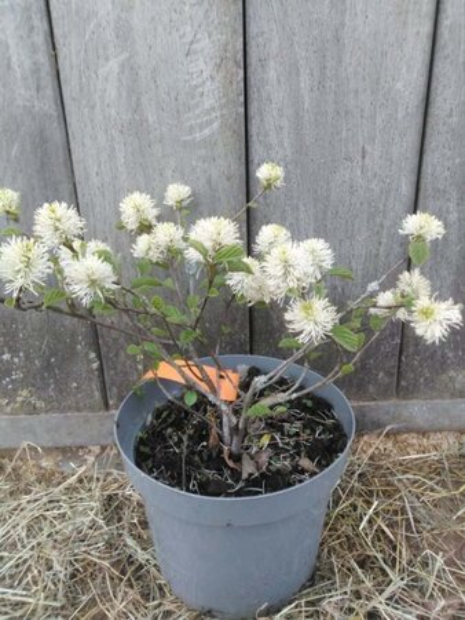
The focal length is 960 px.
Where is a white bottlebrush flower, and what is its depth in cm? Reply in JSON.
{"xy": [285, 270], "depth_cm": 81.9}
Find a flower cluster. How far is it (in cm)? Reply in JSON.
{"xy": [58, 223], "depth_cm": 85.1}
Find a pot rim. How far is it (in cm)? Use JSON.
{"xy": [253, 498], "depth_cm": 90.0}
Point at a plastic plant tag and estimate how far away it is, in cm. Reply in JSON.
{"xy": [194, 374], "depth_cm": 98.7}
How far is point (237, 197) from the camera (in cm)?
106.9
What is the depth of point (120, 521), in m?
1.129
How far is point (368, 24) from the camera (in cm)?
99.1
